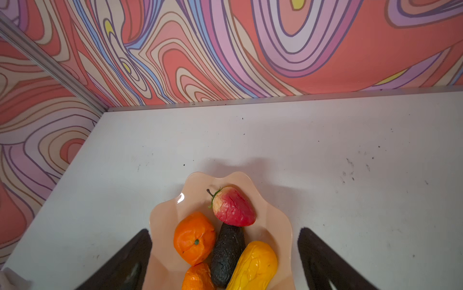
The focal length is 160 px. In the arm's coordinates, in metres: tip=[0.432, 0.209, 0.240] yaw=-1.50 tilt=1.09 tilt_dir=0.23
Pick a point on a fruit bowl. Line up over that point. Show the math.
Fruit bowl: pixel (270, 230)
Where the gripper would land: (255, 251)
Error right in the picture ≈ 0.025 m
Error up in the picture ≈ 0.026 m
Picture right, in the arm's axes = (cos(yaw), sin(yaw)) = (cos(-1.50), sin(-1.50)) = (0.071, -0.997)
Picture up, in the arm's axes = (-sin(yaw), cos(yaw)) = (0.997, 0.071)
Move = error right × picture right + error up × picture up = 0.025 × (0.071, -0.997) + 0.026 × (0.997, 0.071) = (0.028, -0.023) m
New position = tip + move = (0.432, 0.209) + (0.028, -0.023) = (0.460, 0.186) m
Length of the move = √(0.028² + (-0.023)²) = 0.036 m
Already lined up (within 0.02 m)? 0.036 ≥ 0.02, so no
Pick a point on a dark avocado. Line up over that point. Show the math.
Dark avocado: pixel (230, 246)
Where the gripper would land: (255, 251)
Error right in the picture ≈ -0.039 m
Error up in the picture ≈ 0.007 m
Picture right, in the arm's axes = (cos(yaw), sin(yaw)) = (cos(-1.50), sin(-1.50)) = (0.071, -0.997)
Picture up, in the arm's axes = (-sin(yaw), cos(yaw)) = (0.997, 0.071)
Move = error right × picture right + error up × picture up = -0.039 × (0.071, -0.997) + 0.007 × (0.997, 0.071) = (0.004, 0.039) m
New position = tip + move = (0.432, 0.209) + (0.004, 0.039) = (0.436, 0.248) m
Length of the move = √(0.004² + 0.039²) = 0.039 m
Already lined up (within 0.02 m)? 0.039 ≥ 0.02, so no
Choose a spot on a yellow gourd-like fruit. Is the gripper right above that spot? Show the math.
Yellow gourd-like fruit: pixel (256, 268)
Where the gripper would land: (255, 251)
Error right in the picture ≈ 0.000 m
Error up in the picture ≈ -0.019 m
Picture right, in the arm's axes = (cos(yaw), sin(yaw)) = (cos(-1.50), sin(-1.50)) = (0.071, -0.997)
Picture up, in the arm's axes = (-sin(yaw), cos(yaw)) = (0.997, 0.071)
Move = error right × picture right + error up × picture up = 0.000 × (0.071, -0.997) + (-0.019) × (0.997, 0.071) = (-0.019, -0.001) m
New position = tip + move = (0.432, 0.209) + (-0.019, -0.001) = (0.413, 0.208) m
Length of the move = √((-0.019)² + (-0.001)²) = 0.019 m
Lined up (within 0.02 m)? 0.019 < 0.02, so yes
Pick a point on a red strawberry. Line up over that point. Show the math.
Red strawberry: pixel (234, 209)
Where the gripper would land: (255, 251)
Error right in the picture ≈ -0.026 m
Error up in the picture ≈ 0.051 m
Picture right, in the arm's axes = (cos(yaw), sin(yaw)) = (cos(-1.50), sin(-1.50)) = (0.071, -0.997)
Picture up, in the arm's axes = (-sin(yaw), cos(yaw)) = (0.997, 0.071)
Move = error right × picture right + error up × picture up = -0.026 × (0.071, -0.997) + 0.051 × (0.997, 0.071) = (0.049, 0.030) m
New position = tip + move = (0.432, 0.209) + (0.049, 0.030) = (0.481, 0.239) m
Length of the move = √(0.049² + 0.030²) = 0.057 m
Already lined up (within 0.02 m)? 0.057 ≥ 0.02, so no
